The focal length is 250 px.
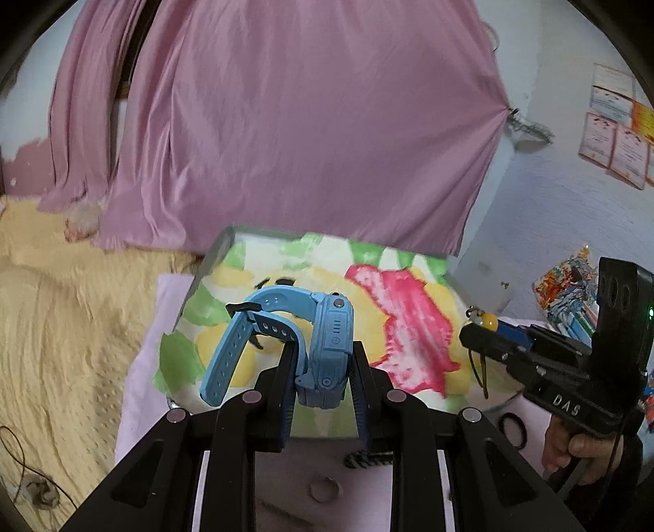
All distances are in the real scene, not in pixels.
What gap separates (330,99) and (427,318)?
0.811 metres

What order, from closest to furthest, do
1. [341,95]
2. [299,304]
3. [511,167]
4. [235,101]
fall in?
[299,304], [235,101], [341,95], [511,167]

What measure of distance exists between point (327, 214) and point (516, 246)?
0.988 meters

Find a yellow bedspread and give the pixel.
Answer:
[70, 327]

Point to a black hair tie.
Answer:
(513, 426)

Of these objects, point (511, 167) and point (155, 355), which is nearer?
point (155, 355)

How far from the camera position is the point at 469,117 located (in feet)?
2.567

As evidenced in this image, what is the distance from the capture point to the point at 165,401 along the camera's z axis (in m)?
0.142

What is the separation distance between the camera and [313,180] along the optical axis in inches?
34.31

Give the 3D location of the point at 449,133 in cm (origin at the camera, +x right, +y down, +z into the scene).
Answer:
(53.4, -64.5, 83.0)

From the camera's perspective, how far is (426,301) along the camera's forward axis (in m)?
0.339

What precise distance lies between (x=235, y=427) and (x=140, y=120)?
0.975 meters

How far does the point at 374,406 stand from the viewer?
0.247 feet

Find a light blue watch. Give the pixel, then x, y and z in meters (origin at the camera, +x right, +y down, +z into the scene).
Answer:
[327,327], at (0.002, 0.018, 0.104)

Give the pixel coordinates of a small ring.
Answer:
(325, 489)

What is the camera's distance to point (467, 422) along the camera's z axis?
6.0cm

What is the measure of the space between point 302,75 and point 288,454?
972 millimetres

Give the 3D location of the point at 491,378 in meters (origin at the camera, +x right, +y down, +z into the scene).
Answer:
(0.207, 0.115, 0.244)

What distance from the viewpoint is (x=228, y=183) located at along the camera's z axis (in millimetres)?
763

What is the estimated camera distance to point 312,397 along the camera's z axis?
98 mm

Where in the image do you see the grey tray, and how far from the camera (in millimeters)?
(213, 254), 252 millimeters
